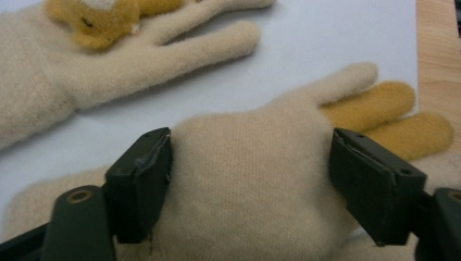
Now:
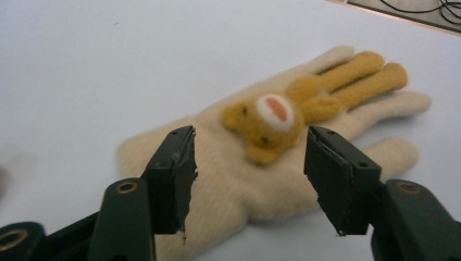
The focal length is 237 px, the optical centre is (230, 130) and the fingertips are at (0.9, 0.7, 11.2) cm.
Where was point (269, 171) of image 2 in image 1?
[96, 57]
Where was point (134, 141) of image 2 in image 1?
out of view
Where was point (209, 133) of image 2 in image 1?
[31, 25]
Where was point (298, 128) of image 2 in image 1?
[128, 11]
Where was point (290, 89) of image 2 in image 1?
out of view
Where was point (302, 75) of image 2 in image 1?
out of view
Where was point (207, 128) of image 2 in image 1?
[29, 21]
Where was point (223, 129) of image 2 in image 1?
[50, 23]
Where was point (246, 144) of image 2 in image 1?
[71, 32]
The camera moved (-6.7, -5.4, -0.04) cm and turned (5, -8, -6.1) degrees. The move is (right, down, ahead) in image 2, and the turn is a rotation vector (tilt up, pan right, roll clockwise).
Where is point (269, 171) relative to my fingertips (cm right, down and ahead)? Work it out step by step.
Same point in image 1: (96, 57)
Lens distortion: small
Without the rotation = (96, 57) rotated by (-5, 8, 6.1) degrees = (146, 72)
Shift in x = 146 - 269 = -123 px
Pixels from centre = 146 - 230 = -84 px
Depth = (focal length * move right - pixels from centre * move ahead) / shift = (237 * (-6.7) - (-84) * (-0.04)) / (-123) = (-1587.9 - 3.36) / (-123) = -1591.26 / (-123) = 12.9 cm
Right of the camera = (x - centre x) * depth / focal length = (269 - 230) * 12.9 / 237 = 2.1 cm
Down from the camera = (y - centre y) * depth / focal length = (171 - 130) * 12.9 / 237 = 2.2 cm
Offset = (right, down, depth) - fingertips = (2.1, 2.2, 12.9) - (0.9, 0.7, 11.2) = (1.2, 1.5, 1.7) cm
Would closing now pinch that exact spot? no
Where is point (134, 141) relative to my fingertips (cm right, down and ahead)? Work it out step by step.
Same point in image 1: out of view, so can't triangulate
Depth: about 13.3 cm
Right of the camera = (x - centre x) * depth / focal length = (134 - 230) * 13.3 / 237 = -5.4 cm
Down from the camera = (y - centre y) * depth / focal length = (141 - 130) * 13.3 / 237 = 0.6 cm
Offset = (right, down, depth) - fingertips = (-5.4, 0.6, 13.3) - (0.9, 0.7, 11.2) = (-6.3, -0.1, 2.1) cm
Would closing now pinch that exact spot? no
